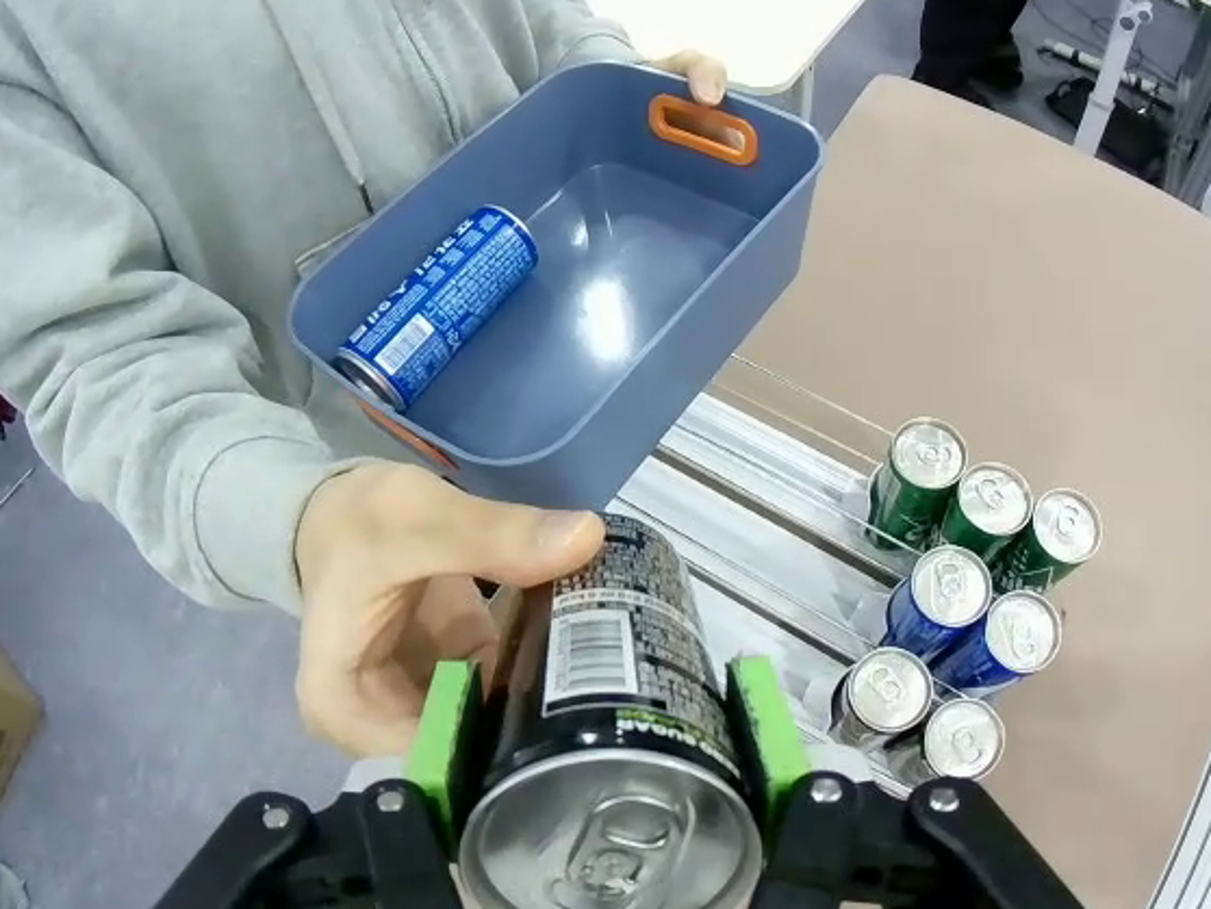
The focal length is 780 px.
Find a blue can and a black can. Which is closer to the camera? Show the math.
Blue can: at (404, 341), depth ≈ 42.9 cm
Black can: at (613, 838), depth ≈ 10.7 cm
Comparison: 10.7 < 42.9
Closer: black can
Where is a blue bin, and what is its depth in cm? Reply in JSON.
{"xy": [660, 205], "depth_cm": 52.5}
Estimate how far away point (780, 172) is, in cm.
46.6
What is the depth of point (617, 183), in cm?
54.2
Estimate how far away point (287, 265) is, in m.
0.44
